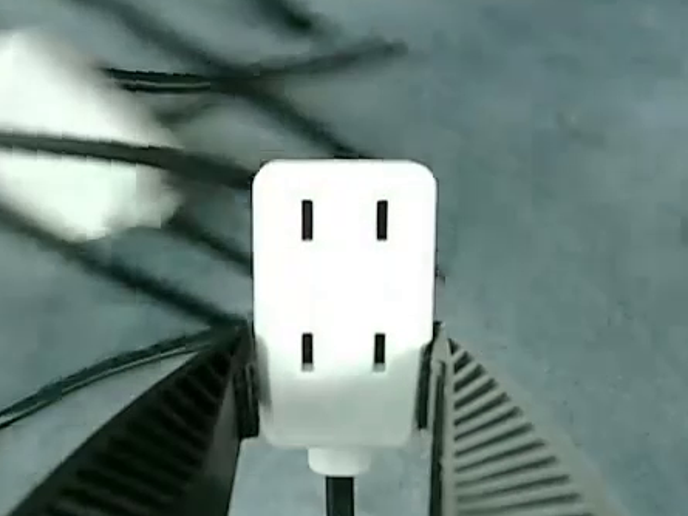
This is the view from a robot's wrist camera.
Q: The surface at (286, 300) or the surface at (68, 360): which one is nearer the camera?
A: The surface at (286, 300), I think.
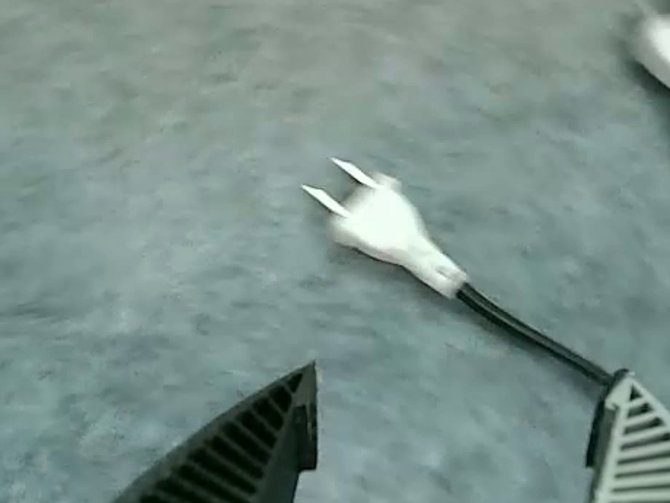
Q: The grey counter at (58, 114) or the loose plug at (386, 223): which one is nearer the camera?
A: The loose plug, I think.
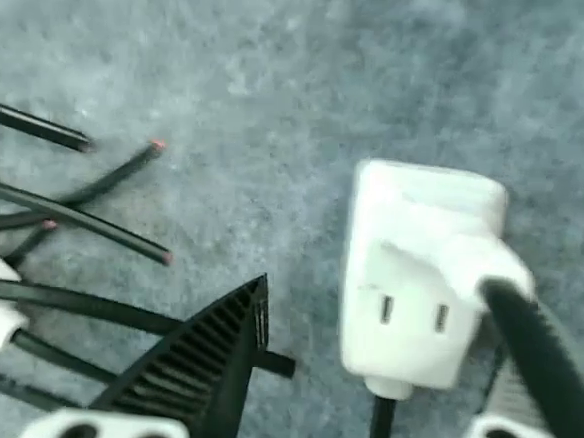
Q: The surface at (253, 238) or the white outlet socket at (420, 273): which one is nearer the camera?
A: The white outlet socket at (420, 273), I think.
